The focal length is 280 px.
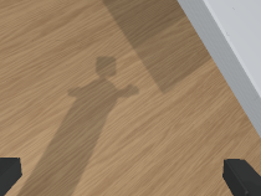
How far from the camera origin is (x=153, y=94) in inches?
48.69

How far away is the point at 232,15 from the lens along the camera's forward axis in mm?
252

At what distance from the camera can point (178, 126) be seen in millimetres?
1258

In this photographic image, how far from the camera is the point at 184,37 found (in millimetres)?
1364

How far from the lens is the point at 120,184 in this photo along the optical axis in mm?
1099

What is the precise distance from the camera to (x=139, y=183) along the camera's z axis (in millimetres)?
1133
